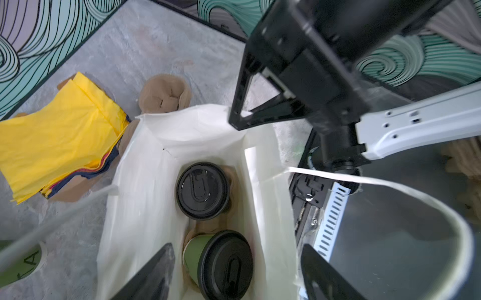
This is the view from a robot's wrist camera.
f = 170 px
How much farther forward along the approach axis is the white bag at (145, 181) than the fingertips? Approx. 0.08 m.
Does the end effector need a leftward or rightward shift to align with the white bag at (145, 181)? Left.
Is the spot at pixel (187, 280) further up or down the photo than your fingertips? Down.
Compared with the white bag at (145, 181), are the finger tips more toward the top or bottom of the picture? Bottom.
